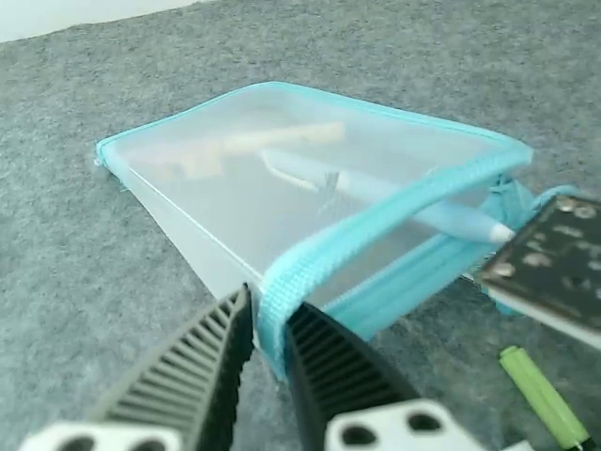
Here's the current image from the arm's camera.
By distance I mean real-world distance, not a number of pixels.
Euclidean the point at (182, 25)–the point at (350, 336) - 0.334 meters
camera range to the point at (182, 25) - 0.351 meters
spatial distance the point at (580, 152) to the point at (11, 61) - 0.403 meters
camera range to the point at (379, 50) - 0.309 meters
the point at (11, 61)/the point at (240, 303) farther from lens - The point at (11, 61)
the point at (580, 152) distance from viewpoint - 0.231 meters
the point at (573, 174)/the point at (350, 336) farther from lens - The point at (573, 174)
